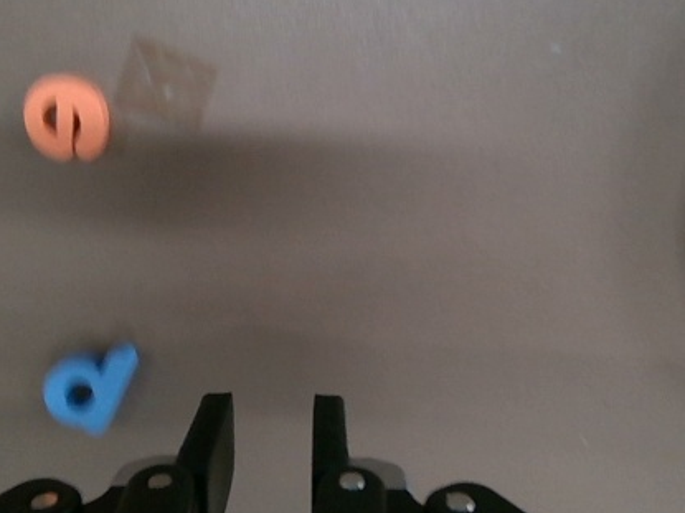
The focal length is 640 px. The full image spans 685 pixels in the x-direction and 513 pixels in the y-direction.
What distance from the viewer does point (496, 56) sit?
0.21 metres

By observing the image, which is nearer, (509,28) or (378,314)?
(509,28)

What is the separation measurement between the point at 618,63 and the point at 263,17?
0.394 ft

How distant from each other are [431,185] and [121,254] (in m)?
0.11

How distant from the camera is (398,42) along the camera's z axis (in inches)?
8.13

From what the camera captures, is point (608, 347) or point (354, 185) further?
point (608, 347)

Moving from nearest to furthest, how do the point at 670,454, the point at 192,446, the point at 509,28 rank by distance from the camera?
the point at 192,446 → the point at 509,28 → the point at 670,454

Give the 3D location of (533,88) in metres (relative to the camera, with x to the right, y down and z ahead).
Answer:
(0.065, -0.057, 0.214)

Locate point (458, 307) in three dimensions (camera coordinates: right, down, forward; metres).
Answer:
(0.042, 0.018, 0.236)

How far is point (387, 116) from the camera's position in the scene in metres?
0.21

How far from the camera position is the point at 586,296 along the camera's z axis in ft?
0.78

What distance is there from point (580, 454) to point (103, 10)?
0.24 metres

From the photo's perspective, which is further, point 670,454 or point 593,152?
point 670,454

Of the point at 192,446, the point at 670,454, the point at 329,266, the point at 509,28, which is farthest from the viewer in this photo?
the point at 670,454

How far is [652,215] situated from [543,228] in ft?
0.13

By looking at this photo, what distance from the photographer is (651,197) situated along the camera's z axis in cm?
22.8

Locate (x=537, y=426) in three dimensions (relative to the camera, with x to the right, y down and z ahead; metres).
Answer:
(0.075, 0.065, 0.253)

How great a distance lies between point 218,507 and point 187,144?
119 mm

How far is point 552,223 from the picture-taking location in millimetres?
229

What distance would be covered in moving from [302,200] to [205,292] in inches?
1.90

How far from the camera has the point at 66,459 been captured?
0.800 ft

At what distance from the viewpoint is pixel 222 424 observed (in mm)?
144

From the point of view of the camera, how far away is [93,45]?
0.654 ft
